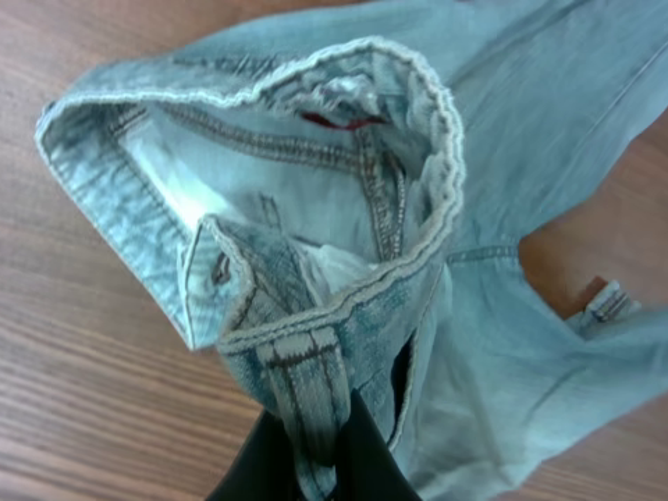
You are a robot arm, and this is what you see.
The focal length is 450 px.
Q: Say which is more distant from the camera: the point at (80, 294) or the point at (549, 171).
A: the point at (549, 171)
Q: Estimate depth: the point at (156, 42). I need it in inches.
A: 10.6 inches
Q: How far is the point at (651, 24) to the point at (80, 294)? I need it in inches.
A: 18.6 inches
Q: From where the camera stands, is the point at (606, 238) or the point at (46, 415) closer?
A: the point at (46, 415)
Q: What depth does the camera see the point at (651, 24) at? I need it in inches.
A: 14.5 inches
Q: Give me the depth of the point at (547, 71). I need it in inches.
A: 13.6 inches
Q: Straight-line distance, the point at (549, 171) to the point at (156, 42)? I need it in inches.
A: 11.6 inches
